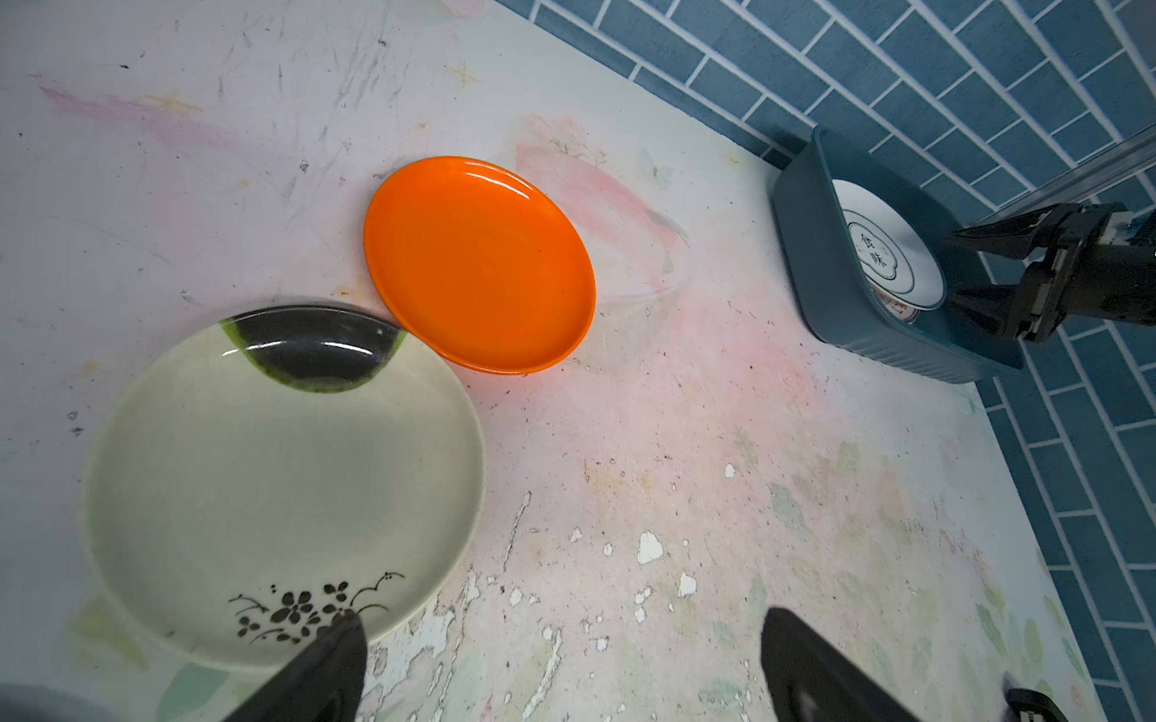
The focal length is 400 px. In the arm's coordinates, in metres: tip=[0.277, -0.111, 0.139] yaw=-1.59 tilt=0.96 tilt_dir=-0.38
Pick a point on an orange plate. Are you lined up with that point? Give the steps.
Orange plate: pixel (479, 262)
Spot straight below the gripper: (438, 607)
Error right in the picture ≈ 0.002 m
Error up in the picture ≈ 0.194 m
Picture right, in the arm's axes = (cos(yaw), sin(yaw)) = (cos(-1.59), sin(-1.59)) = (-0.019, -1.000)
Picture up, in the arm's axes = (-sin(yaw), cos(yaw)) = (1.000, -0.019)
Move = error right × picture right + error up × picture up = 0.002 × (-0.019, -1.000) + 0.194 × (1.000, -0.019) = (0.194, -0.006) m
Goal = tip + move = (0.277, -0.111) + (0.194, -0.006) = (0.471, -0.117) m
Distance to move = √(0.194² + (-0.006)²) = 0.194 m
Lined up (within 0.02 m)? 0.194 ≥ 0.02, so no
